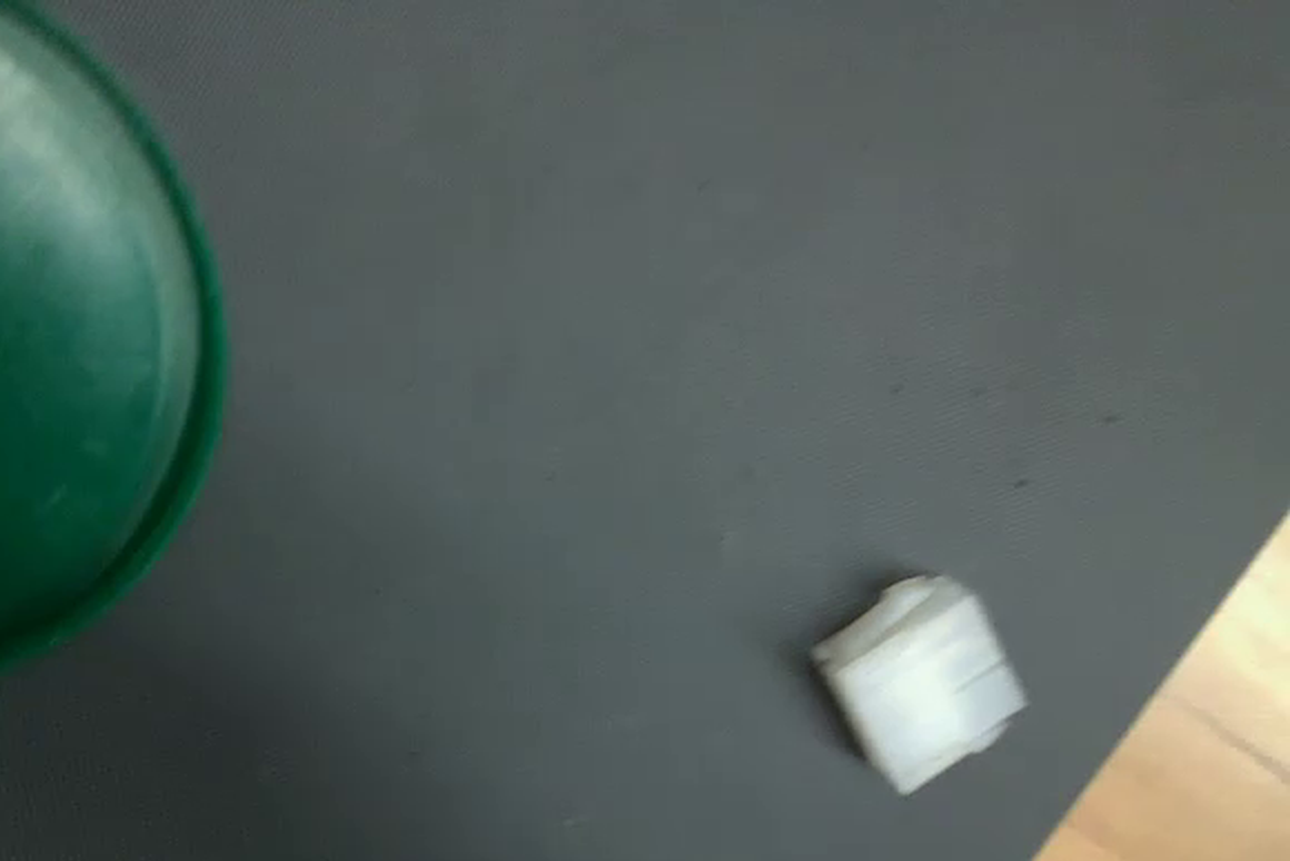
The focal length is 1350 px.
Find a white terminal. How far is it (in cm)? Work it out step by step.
Pixel: (921, 679)
Opposite edges: (876, 601), (970, 755)
Size in pixels = √((970 - 876)² + (755 - 601)²) = 180 px
Actual size ≈ 2.9 cm
Distance from the camera = focal length × actual size / size in pixels = 1350 × 2.9 / 180 = 21.8 cm
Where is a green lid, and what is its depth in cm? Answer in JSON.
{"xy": [5, 354], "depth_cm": 16.7}
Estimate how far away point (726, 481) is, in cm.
20.3
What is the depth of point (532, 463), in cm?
19.4
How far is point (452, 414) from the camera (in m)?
0.19
